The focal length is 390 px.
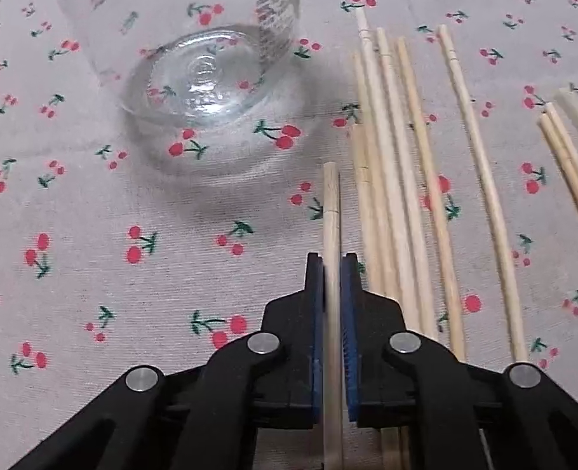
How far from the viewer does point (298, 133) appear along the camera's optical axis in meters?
0.157

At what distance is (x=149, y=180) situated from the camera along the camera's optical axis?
0.496 ft

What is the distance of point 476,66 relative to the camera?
164mm

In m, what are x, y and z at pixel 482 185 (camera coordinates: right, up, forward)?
(0.079, 0.018, 0.147)

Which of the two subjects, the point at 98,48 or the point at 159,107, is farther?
the point at 159,107

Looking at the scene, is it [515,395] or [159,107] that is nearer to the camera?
[515,395]

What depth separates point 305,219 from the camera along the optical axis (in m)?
0.146

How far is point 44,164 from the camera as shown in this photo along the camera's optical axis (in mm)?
154

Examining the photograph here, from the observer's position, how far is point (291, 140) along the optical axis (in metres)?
0.155

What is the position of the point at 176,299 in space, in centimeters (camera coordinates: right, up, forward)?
(-4.1, -2.4, 13.8)

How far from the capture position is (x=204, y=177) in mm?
151

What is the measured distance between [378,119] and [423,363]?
0.111 meters

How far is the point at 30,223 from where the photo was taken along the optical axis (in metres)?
0.145

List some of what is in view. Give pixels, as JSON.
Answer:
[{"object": "glass jar", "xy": [176, 7]}]

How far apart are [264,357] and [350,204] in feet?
0.263

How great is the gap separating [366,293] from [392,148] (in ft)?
0.237

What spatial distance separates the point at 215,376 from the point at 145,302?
0.072 m

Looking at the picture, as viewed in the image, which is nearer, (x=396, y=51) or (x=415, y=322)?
(x=415, y=322)
